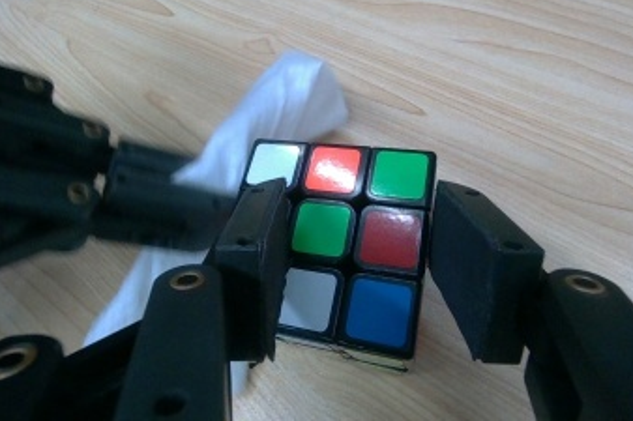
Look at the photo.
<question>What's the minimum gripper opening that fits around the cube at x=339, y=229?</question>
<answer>Width-wise, the cube at x=339, y=229 comes in at 1.4 cm.</answer>
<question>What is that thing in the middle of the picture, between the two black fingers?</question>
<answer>It is a Rubik's-style puzzle cube with colored squares.</answer>
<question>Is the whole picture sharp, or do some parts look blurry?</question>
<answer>Some parts look blurry, especially the dark gripper at the left side.</answer>
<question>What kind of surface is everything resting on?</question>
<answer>A light wood-grain surface</answer>
